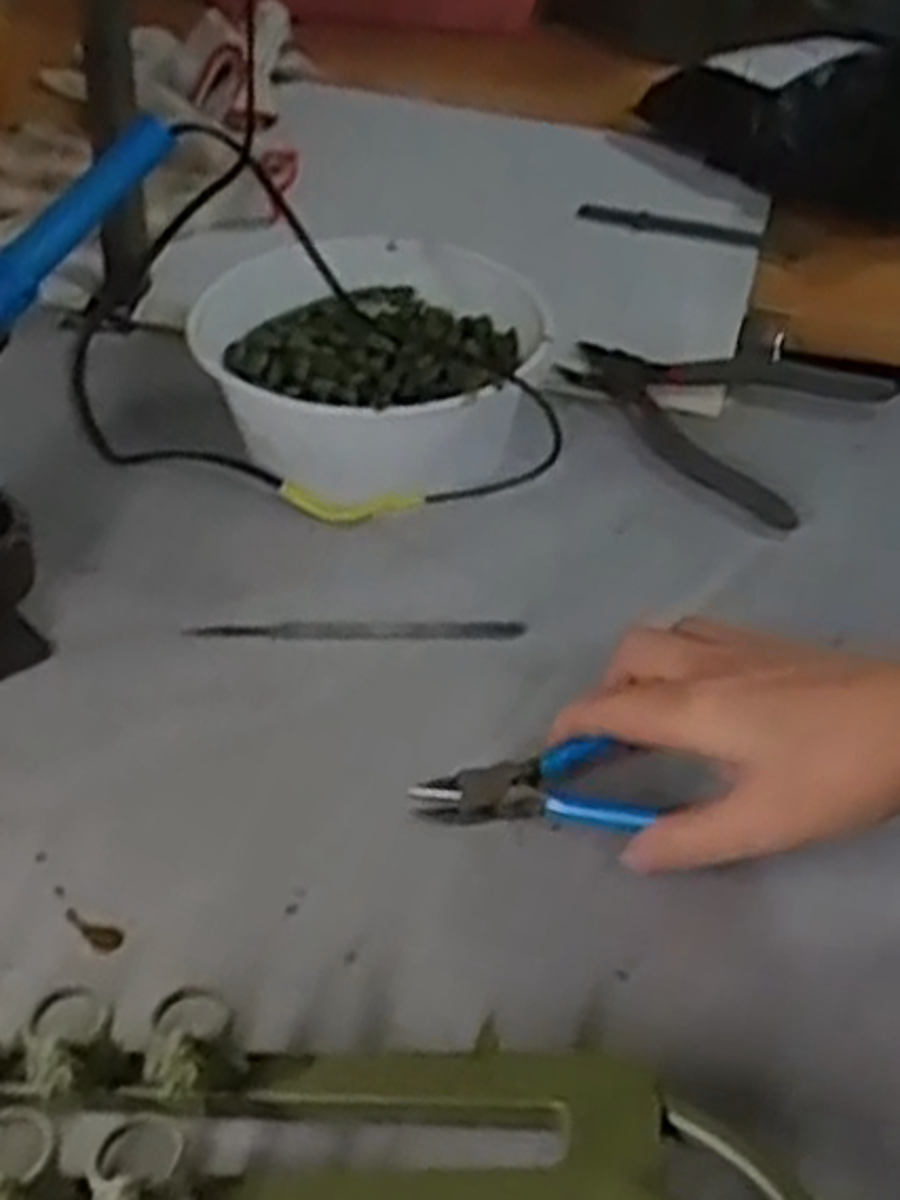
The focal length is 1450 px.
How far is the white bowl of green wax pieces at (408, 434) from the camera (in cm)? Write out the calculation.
Edge pixels: (184, 333), (552, 333)
Physical span ≈ 18.2 cm
Span in the image = 552 - 184 = 368 px
Depth = focal length * physical span / span in the image = 1450 * 18.2 / 368 = 71.7 cm
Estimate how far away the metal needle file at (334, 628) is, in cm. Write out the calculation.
Edge pixels: (184, 630), (527, 630)
Physical span ≈ 14.9 cm
Span in the image = 527 - 184 = 343 px
Depth = focal length * physical span / span in the image = 1450 * 14.9 / 343 = 63.0 cm
